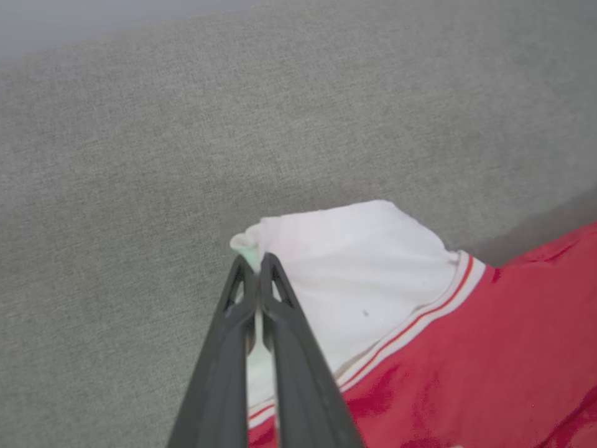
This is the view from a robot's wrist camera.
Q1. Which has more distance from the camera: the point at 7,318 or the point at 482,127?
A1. The point at 482,127.

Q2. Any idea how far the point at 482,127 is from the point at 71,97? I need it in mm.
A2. ~280 millimeters.

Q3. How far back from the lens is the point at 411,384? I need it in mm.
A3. ~177 millimeters.

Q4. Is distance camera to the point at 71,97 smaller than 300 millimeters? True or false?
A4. True.

